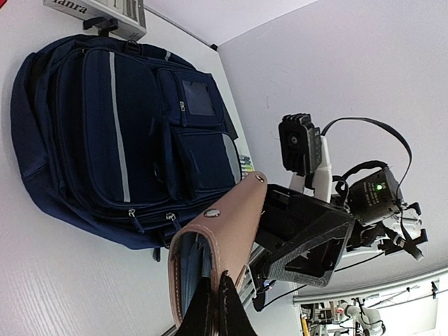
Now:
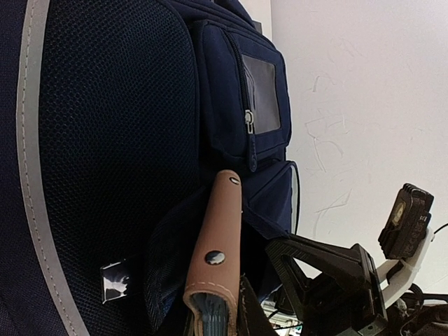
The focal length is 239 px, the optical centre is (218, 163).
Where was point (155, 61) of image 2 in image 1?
[148, 87]
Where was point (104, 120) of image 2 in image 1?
[136, 102]
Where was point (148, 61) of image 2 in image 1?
[146, 88]
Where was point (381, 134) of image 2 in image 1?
[326, 116]
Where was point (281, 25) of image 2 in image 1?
[233, 72]
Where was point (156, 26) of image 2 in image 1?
[146, 77]
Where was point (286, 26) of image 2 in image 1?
[236, 71]
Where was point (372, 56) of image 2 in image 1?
[299, 66]
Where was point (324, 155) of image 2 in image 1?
hidden
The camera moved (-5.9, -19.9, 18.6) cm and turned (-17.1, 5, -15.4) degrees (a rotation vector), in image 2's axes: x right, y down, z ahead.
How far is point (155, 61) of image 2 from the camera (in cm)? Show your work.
In image 1: (148, 87)
Lens distortion: too large to triangulate
Depth by eye ≈ 11.3 cm
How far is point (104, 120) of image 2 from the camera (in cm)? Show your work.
In image 1: (136, 102)
Lens distortion: too large to triangulate
Depth by eye ≈ 9.6 cm
